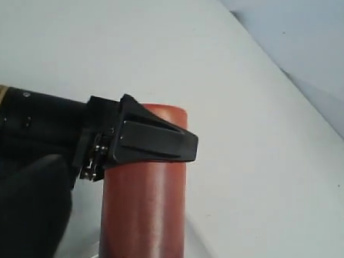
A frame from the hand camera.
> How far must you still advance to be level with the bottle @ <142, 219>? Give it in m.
0.143 meters
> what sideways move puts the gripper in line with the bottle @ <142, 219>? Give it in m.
left by 0.048 meters
